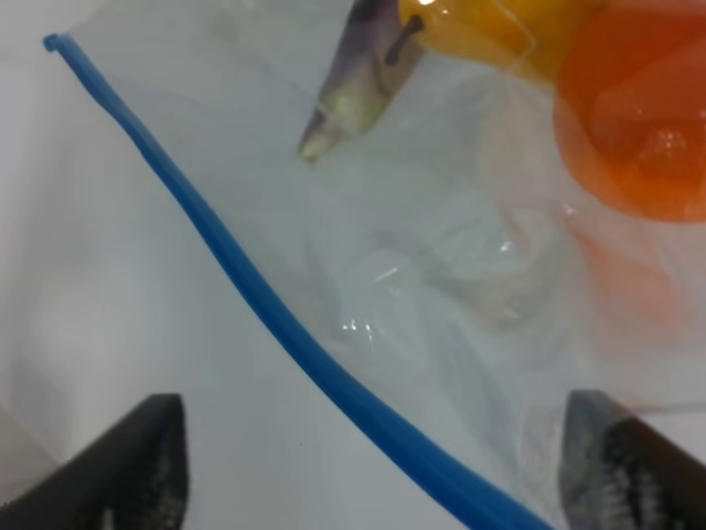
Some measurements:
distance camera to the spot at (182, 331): 16.3 inches.
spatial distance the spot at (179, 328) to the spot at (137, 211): 3.4 inches.
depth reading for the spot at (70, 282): 19.0 inches.
